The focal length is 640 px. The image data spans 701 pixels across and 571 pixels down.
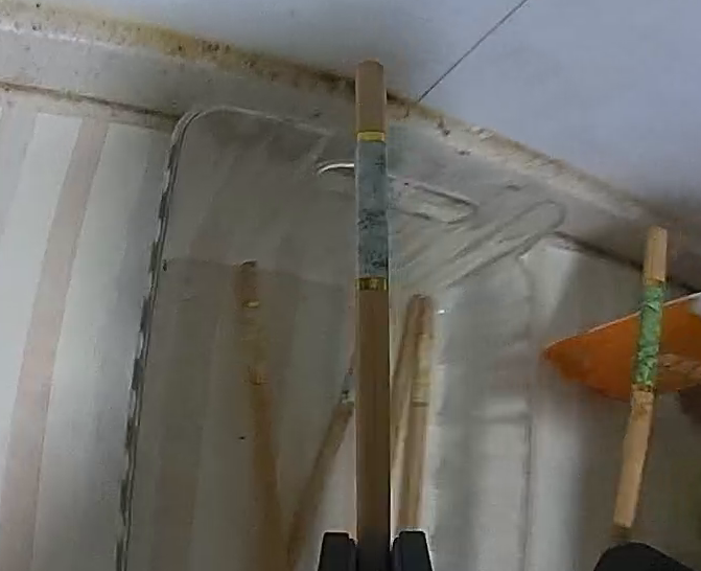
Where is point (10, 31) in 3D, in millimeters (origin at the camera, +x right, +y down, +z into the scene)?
(-144, -114, 232)

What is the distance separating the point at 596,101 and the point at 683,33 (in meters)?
0.06

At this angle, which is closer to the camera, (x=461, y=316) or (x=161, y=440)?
(x=161, y=440)

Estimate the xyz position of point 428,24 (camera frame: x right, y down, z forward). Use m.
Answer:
(0.030, -0.105, 0.240)

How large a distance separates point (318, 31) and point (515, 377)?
7.95 inches

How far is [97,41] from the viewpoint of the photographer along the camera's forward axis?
0.24 m

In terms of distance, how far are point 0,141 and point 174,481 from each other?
0.572 feet

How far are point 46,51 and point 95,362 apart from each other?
139mm

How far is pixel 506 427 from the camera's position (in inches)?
12.71

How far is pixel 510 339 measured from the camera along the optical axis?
0.34 m

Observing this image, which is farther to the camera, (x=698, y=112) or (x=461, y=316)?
(x=461, y=316)

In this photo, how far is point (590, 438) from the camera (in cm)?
34.4

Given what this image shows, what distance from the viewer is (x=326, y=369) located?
0.948 ft

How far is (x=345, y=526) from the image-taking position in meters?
0.27

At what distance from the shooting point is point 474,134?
0.30m

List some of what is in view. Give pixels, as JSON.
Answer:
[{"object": "pale blue-grey band", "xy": [373, 221]}, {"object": "clear plastic tray", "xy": [196, 132]}]

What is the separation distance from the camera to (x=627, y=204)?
337mm

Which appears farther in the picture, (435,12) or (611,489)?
(611,489)
